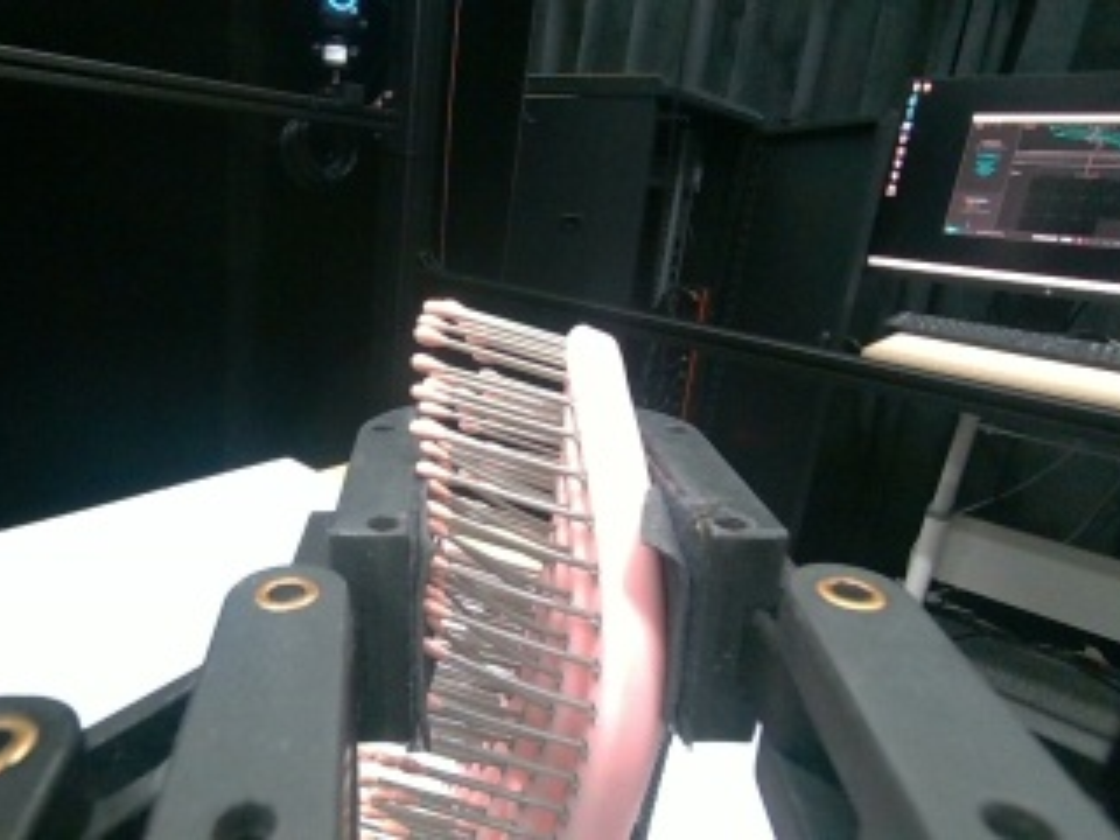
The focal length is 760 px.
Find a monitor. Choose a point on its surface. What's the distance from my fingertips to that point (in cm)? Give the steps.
Where the fingertips would meet: pixel (516, 464), depth ≈ 11.2 cm
Monitor: pixel (1044, 166), depth ≈ 127.4 cm
Forward = object depth − fingertip depth = 127.4 − 11.2 = 116.2 cm
Right of the fingertips ≈ 98.3 cm
Down from the fingertips ≈ -43.5 cm
Straight-line distance = √(forward² + right² + down²) = √(116.2² + 98.3² + (-43.5)²) = 158.3 cm
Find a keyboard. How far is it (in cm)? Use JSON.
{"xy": [1093, 355], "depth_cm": 120.3}
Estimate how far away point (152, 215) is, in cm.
124.5
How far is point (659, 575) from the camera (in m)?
0.085
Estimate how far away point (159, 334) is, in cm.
131.3
